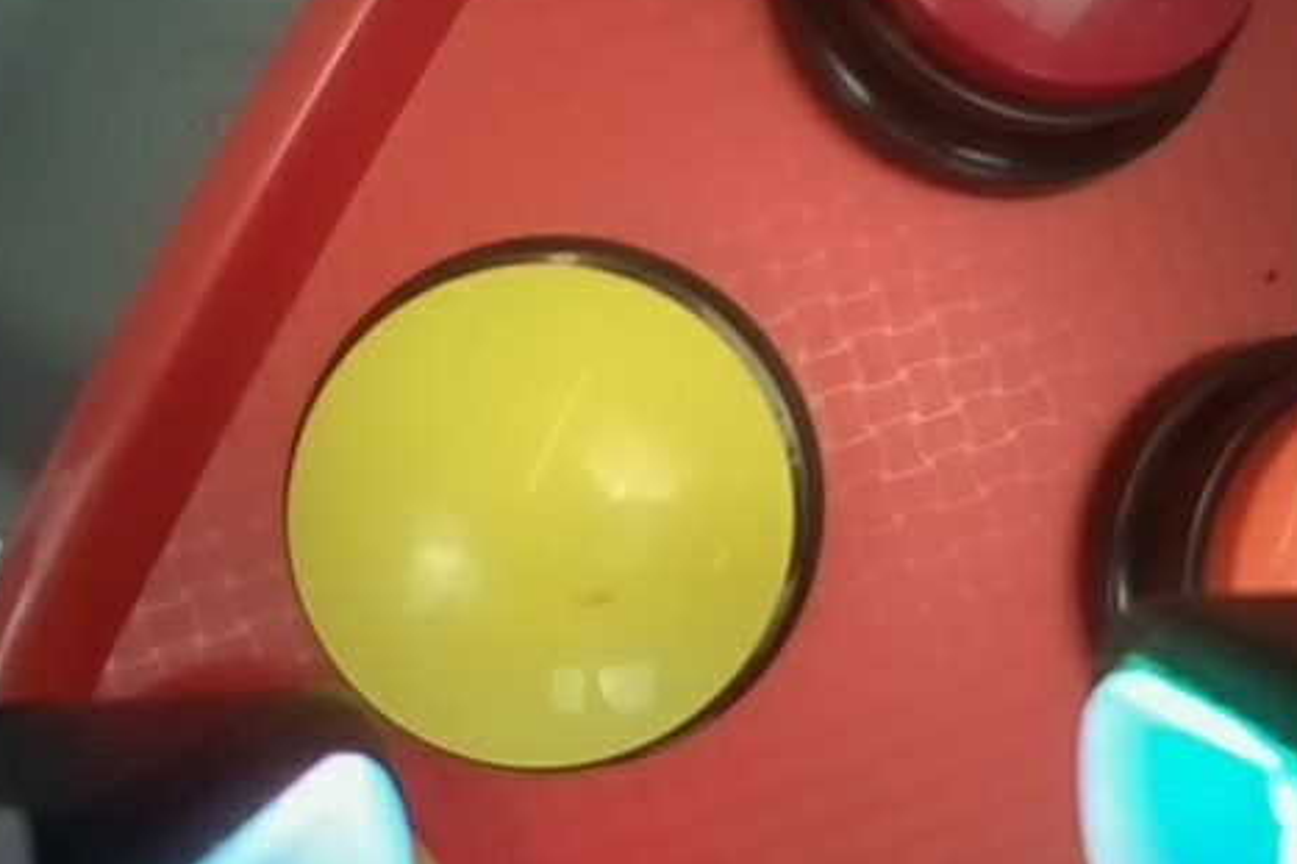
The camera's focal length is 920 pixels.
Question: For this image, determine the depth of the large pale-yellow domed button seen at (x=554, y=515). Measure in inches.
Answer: roughly 4.9in

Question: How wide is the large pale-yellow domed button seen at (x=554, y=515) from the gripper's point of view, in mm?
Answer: roughly 76mm

